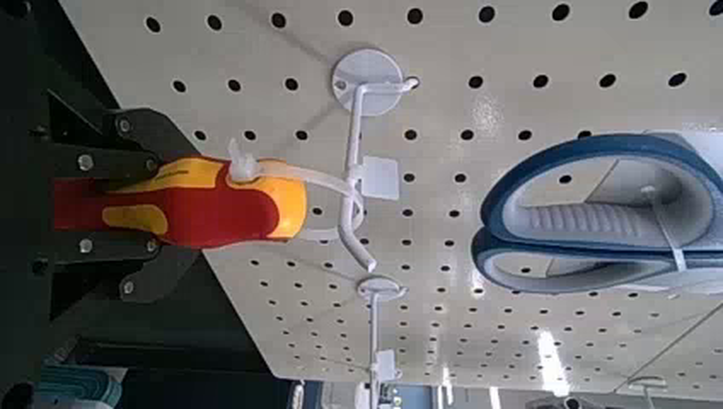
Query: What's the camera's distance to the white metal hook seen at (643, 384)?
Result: approximately 38.8 centimetres
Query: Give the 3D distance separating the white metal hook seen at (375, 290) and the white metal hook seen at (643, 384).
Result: approximately 32.5 centimetres
